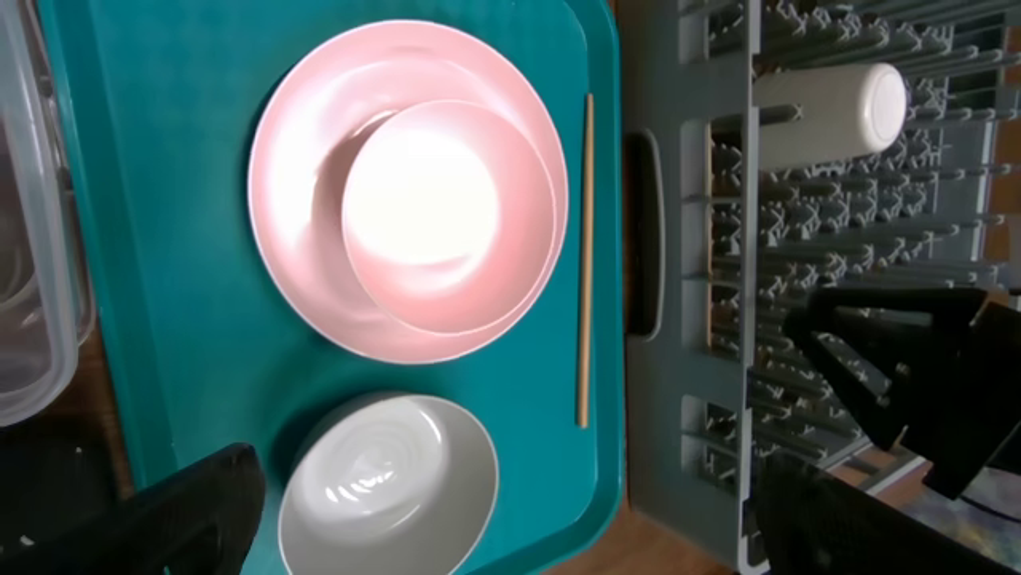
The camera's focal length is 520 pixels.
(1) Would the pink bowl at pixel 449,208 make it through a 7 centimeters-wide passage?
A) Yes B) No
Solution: B)
